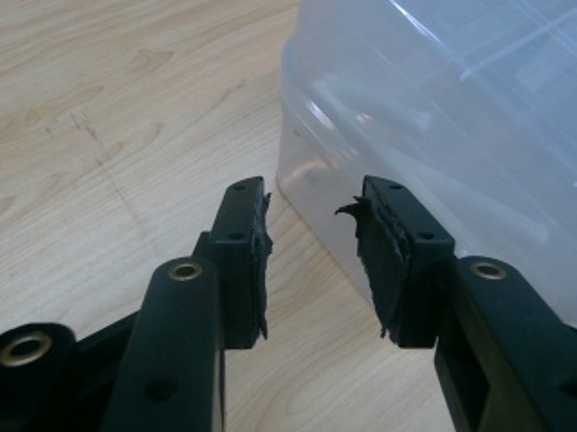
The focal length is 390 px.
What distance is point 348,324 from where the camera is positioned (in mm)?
259

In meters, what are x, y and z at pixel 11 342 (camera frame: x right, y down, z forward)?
(-0.043, 0.020, 0.060)

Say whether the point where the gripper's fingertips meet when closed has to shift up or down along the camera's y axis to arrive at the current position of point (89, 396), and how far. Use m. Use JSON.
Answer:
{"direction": "down", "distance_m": 0.021}

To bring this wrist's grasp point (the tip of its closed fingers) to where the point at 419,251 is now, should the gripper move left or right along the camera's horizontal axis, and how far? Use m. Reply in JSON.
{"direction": "right", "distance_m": 0.018}

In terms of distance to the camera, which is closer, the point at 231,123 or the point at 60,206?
the point at 60,206

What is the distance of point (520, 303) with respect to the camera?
66 millimetres

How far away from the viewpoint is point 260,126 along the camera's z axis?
0.316m

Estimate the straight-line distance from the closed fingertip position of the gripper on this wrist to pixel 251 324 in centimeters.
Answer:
3.7

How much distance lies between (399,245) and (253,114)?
25.7cm

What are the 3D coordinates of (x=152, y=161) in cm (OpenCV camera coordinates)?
(-10.3, -4.2, 29.5)

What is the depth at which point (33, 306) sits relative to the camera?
24.5 cm

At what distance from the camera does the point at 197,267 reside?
2.98 inches

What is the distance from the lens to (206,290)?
6.9 centimetres

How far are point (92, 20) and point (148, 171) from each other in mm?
167

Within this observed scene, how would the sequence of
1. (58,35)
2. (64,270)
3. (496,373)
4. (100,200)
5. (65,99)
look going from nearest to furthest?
(496,373) < (64,270) < (100,200) < (65,99) < (58,35)

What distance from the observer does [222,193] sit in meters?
0.289

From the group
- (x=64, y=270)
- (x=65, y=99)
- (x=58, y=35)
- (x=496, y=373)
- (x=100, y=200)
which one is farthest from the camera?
(x=58, y=35)

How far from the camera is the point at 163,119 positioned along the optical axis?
31.0 centimetres

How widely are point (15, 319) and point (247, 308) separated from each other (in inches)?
9.09

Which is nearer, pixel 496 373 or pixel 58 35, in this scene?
pixel 496 373

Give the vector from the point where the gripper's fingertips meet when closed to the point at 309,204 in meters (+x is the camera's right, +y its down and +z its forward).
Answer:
(0.006, -0.016, 0.159)

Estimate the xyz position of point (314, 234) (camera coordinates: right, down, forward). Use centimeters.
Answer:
(1.9, 1.4, 28.3)

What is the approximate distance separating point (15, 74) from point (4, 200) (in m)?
0.115

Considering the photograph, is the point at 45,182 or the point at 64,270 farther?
the point at 45,182

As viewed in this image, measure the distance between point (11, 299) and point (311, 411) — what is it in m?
0.201

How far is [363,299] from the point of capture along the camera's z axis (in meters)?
0.268

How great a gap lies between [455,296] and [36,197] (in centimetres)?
29.2
